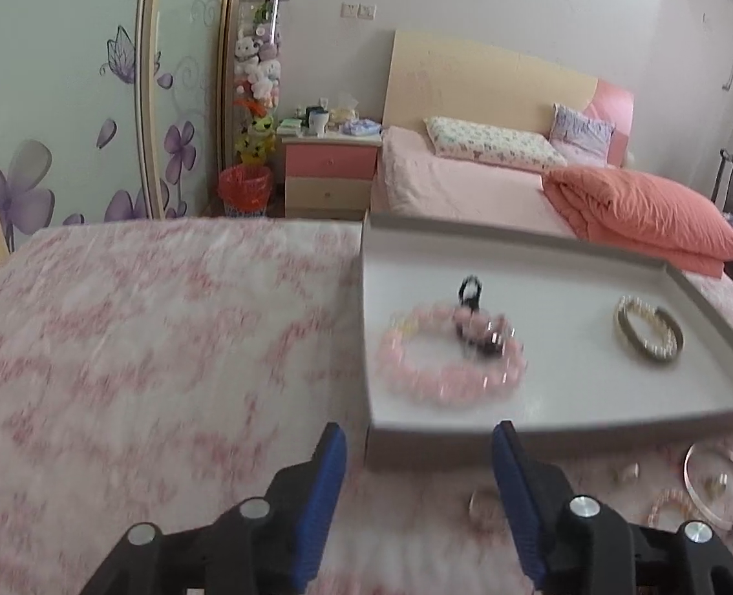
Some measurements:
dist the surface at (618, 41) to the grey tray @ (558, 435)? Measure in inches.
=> 104.0
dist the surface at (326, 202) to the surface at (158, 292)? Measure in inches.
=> 68.7
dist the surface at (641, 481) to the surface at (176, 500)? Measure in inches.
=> 9.6
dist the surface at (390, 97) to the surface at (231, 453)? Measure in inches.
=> 81.8
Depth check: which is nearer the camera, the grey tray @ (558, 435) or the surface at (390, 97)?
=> grey tray @ (558, 435)
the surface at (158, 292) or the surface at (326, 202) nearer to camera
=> surface at (158, 292)
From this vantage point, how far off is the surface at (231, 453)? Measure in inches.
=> 6.9
